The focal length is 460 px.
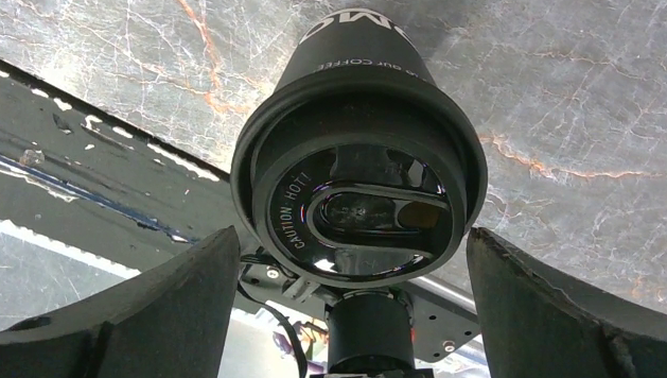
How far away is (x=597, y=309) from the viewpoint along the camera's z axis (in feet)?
0.26

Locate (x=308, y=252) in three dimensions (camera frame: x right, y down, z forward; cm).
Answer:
(-0.9, 2.2, 16.2)

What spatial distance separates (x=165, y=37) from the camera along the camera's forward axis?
0.24 m

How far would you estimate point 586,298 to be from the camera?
0.277 feet

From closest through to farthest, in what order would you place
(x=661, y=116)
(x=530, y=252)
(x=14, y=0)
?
1. (x=14, y=0)
2. (x=661, y=116)
3. (x=530, y=252)

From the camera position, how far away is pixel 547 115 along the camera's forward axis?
26.2 cm

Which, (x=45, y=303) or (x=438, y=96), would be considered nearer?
(x=438, y=96)

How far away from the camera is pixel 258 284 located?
13.80 inches

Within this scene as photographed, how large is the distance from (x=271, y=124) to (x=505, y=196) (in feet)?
0.68

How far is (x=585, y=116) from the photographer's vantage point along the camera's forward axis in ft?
0.86

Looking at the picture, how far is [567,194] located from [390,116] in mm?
219

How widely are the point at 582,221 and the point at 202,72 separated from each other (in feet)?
0.88

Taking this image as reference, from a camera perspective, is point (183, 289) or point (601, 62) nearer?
point (183, 289)

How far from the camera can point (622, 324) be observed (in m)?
0.07

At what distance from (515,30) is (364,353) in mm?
217

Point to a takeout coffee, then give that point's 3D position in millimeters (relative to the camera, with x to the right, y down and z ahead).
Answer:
(361, 194), at (9, 2, 149)

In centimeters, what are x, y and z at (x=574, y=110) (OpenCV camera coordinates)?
(14.1, -4.6, 26.0)

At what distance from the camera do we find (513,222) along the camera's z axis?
12.41 inches
